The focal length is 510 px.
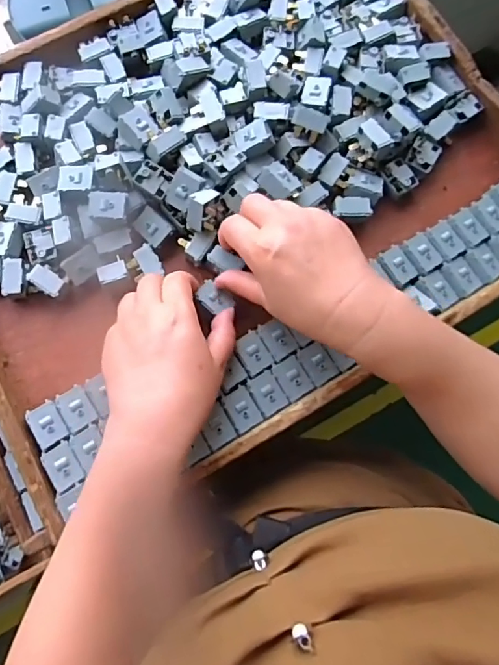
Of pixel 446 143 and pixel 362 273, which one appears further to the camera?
pixel 446 143

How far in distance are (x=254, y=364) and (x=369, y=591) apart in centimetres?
16.7

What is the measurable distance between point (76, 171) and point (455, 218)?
0.31 metres

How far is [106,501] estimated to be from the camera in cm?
32.2

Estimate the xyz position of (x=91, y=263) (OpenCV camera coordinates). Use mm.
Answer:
(-131, -59, 401)

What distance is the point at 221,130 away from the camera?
408 mm

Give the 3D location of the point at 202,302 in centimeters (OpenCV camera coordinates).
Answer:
(-3.9, -2.7, 40.1)

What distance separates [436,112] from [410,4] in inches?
4.16

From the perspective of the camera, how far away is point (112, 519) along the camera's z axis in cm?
32.2

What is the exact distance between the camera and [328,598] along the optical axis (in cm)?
27.9

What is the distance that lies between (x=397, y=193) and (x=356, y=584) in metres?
0.29

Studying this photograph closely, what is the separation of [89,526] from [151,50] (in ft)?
1.25

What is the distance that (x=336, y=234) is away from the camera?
1.139 feet

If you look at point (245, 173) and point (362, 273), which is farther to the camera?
point (245, 173)

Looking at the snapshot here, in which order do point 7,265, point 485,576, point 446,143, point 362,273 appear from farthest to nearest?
point 446,143 → point 7,265 → point 362,273 → point 485,576

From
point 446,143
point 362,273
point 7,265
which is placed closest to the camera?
point 362,273

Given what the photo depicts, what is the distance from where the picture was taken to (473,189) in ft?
1.47

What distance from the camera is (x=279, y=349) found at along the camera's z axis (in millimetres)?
403

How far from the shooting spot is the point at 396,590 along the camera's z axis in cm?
27.5

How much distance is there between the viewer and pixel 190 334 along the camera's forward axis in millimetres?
339

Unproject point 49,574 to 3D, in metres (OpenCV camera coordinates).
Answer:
(-0.125, 0.145, 0.328)

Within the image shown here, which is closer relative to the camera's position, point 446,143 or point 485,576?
point 485,576

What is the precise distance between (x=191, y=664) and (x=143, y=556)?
0.07 m
